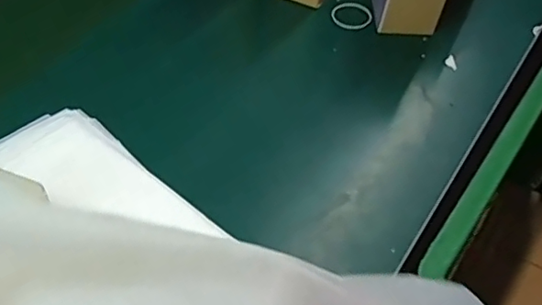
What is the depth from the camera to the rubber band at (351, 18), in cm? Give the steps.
Edge pixels: (330, 16), (372, 16)
Real span across the line of sight ≈ 5.2 cm
Span in the image = 372 - 330 = 42 px
Focal length ≈ 560 px
Distance = focal length * real span / span in the image = 560 * 5.2 / 42 = 69.3 cm
